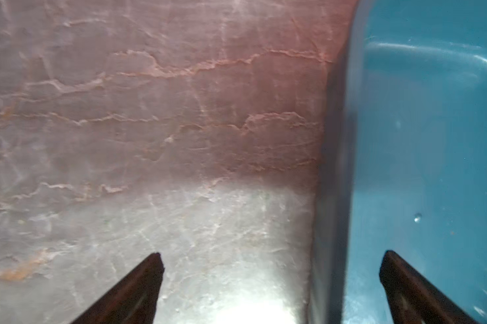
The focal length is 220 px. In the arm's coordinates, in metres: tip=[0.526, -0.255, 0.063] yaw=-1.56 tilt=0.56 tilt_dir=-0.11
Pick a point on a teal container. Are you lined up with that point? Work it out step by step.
Teal container: pixel (454, 174)
Where the gripper would land: (263, 230)
Offset right in the picture ≈ 0.129 m
Offset up in the picture ≈ 0.033 m
Picture right, in the arm's axes = (cos(yaw), sin(yaw)) = (cos(-1.56), sin(-1.56)) = (0.011, -1.000)
Picture up, in the arm's axes = (-sin(yaw), cos(yaw)) = (1.000, 0.011)
Move = offset right × picture right + offset up × picture up = 0.129 × (0.011, -1.000) + 0.033 × (1.000, 0.011) = (0.034, -0.129) m
Goal = tip + move = (0.526, -0.255) + (0.034, -0.129) = (0.560, -0.384) m
Length of the move = √(0.034² + (-0.129)²) = 0.133 m
Lined up (within 0.02 m)? 0.133 ≥ 0.02, so no
